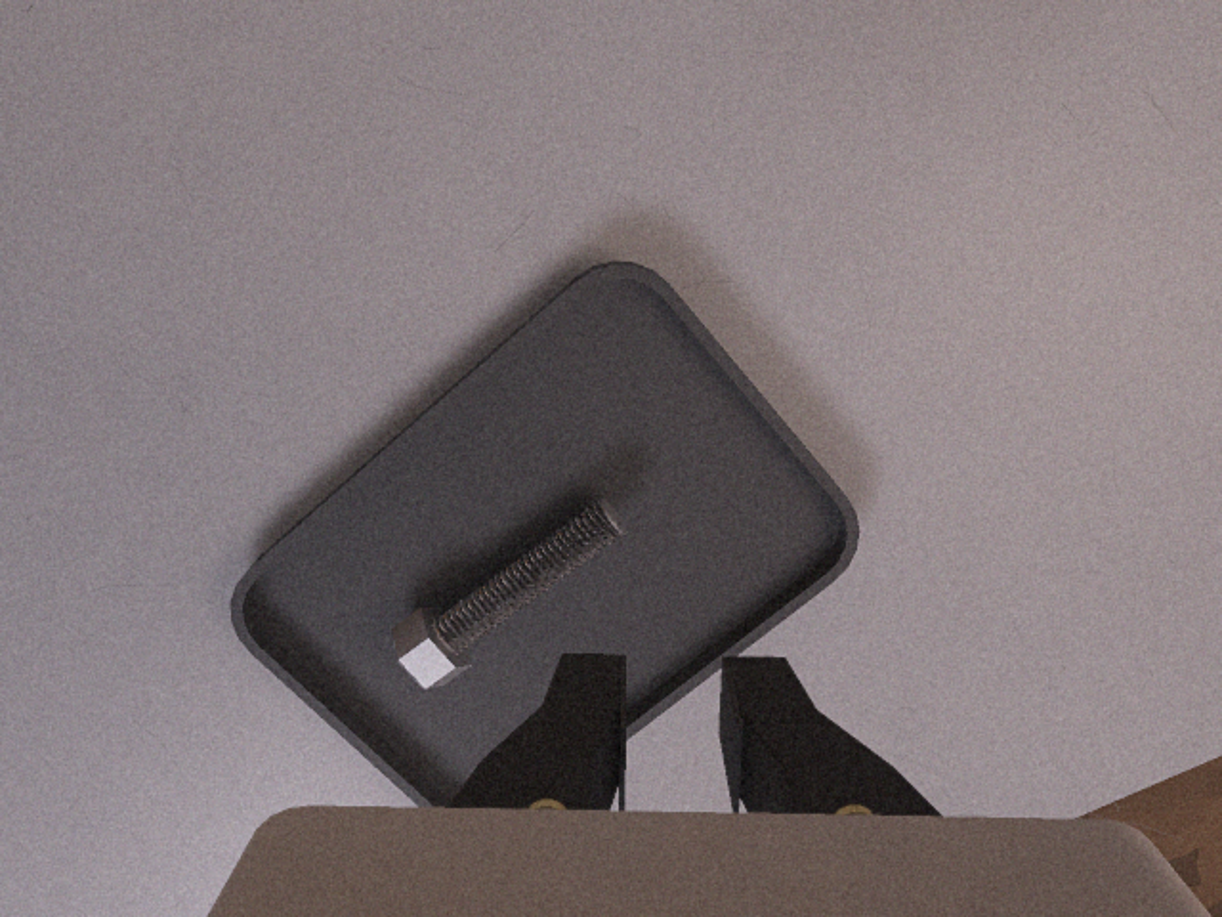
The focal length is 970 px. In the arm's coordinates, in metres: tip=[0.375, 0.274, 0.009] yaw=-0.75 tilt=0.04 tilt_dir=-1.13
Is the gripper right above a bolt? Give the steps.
Bolt: pixel (449, 631)
Going straight down, the gripper lands at: (638, 493)
Gap right in the picture: about -0.050 m
Gap up in the picture: about -0.034 m
Picture right, in the arm's axes = (cos(yaw), sin(yaw)) = (cos(-0.75), sin(-0.75)) = (0.732, -0.682)
Picture up, in the arm's axes = (-sin(yaw), cos(yaw)) = (0.682, 0.732)
Move = gap right * picture right + gap up * picture up = -0.050 * (0.732, -0.682) + (-0.034) * (0.682, 0.732) = (-0.060, 0.009) m
Goal = tip + move = (0.375, 0.274) + (-0.060, 0.009) = (0.315, 0.283) m
Distance to move = sqrt((-0.060)^2 + 0.009^2) = 0.061 m
Lined up (within 0.02 m)? 0.061 >= 0.02, so no
